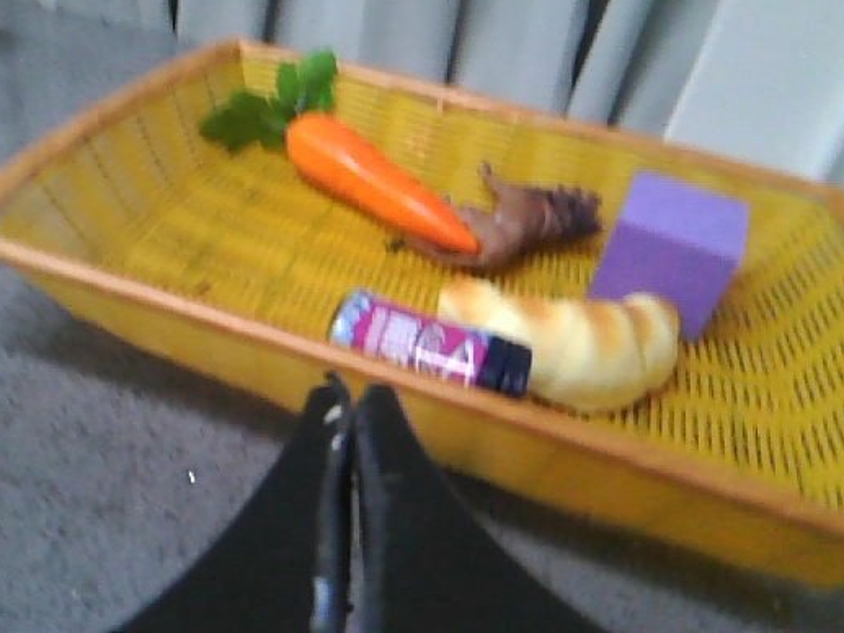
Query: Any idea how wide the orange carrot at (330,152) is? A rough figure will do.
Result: 3 centimeters.
